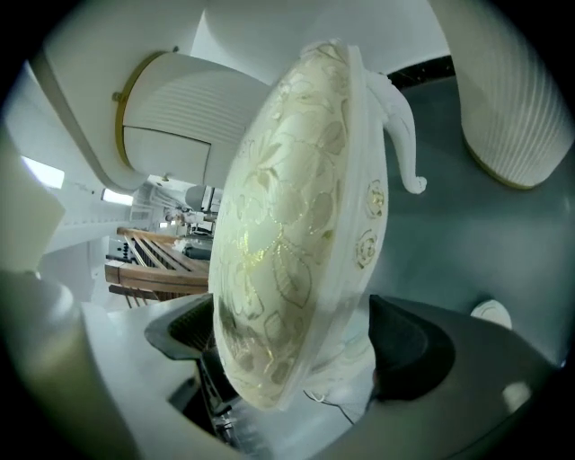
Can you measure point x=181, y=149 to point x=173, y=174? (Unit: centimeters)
~8.2 cm

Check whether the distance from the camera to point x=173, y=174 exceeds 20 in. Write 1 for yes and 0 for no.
0

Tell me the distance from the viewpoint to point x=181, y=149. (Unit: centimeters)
~25.1 cm

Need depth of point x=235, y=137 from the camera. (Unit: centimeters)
~27.9 cm

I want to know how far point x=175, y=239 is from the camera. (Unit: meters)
~2.614 m

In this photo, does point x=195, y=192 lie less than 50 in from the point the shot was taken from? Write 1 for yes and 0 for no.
0

